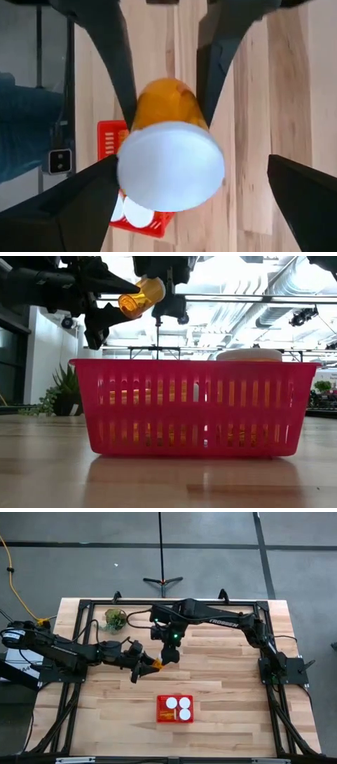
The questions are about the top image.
What's the fingertip-to-target distance if the target is the cap at [171, 164]? (in cm) Leave out the unit.
Answer:
2.0
